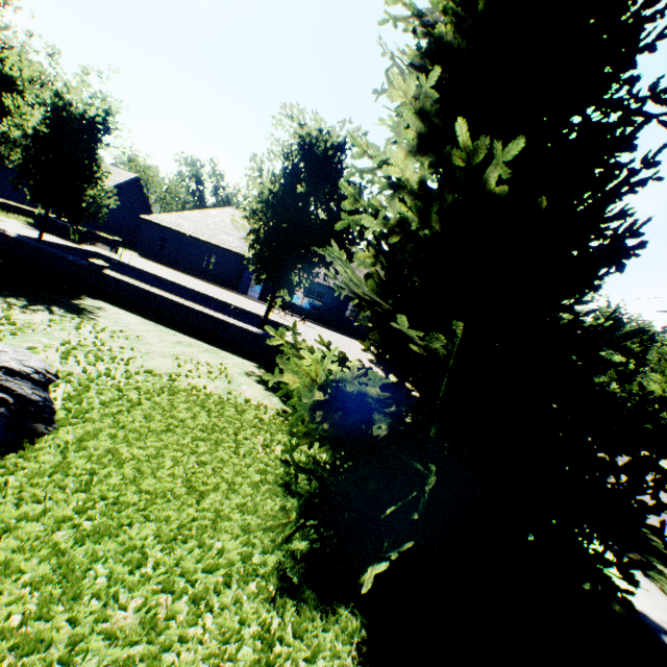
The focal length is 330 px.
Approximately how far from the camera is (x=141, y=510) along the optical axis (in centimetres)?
315

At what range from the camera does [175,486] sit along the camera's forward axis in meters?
3.59

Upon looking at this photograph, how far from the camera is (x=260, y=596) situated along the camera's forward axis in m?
2.70

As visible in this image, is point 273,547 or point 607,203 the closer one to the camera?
point 273,547

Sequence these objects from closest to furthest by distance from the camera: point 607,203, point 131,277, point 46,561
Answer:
1. point 46,561
2. point 607,203
3. point 131,277

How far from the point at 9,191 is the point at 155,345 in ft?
135

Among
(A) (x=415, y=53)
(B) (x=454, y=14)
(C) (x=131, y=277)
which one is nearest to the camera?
(B) (x=454, y=14)

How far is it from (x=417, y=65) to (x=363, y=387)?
385 cm

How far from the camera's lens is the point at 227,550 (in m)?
2.98

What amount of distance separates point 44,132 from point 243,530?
557 inches

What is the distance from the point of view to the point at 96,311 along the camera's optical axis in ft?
29.3

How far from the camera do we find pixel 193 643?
2.22 meters

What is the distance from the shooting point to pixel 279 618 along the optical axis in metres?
2.64

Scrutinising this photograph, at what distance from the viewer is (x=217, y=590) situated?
8.66ft

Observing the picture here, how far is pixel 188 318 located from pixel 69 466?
746cm

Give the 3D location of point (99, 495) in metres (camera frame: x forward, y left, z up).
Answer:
(3.11, 2.18, -1.51)

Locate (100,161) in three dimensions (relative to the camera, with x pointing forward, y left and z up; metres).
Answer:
(12.08, 8.44, 6.25)

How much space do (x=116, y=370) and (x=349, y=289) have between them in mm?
4442

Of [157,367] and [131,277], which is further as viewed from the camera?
[131,277]

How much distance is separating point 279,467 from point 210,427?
1.24 metres

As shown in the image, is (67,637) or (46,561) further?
(46,561)

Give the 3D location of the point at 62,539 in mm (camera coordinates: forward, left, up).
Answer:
(2629, 2140, -1623)

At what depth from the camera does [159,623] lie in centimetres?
230
